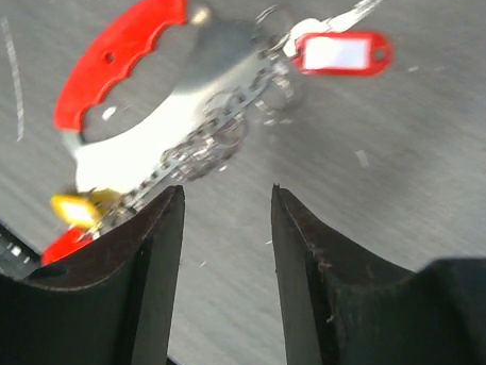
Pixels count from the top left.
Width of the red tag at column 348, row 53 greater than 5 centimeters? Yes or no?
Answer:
no
